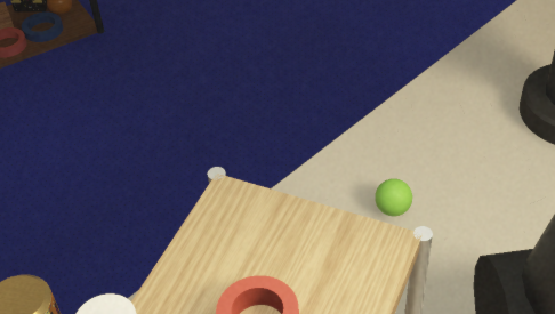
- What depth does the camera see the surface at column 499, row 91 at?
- 1.01 meters.
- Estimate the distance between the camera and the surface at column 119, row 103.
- 2.25 meters.
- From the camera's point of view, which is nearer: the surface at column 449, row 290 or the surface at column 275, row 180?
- The surface at column 449, row 290.
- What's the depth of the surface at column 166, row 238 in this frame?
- 1.92 meters.
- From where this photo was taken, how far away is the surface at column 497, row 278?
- 0.64 meters.
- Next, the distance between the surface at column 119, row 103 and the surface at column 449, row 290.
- 1.59 meters.
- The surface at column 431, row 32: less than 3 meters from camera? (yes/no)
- Yes.
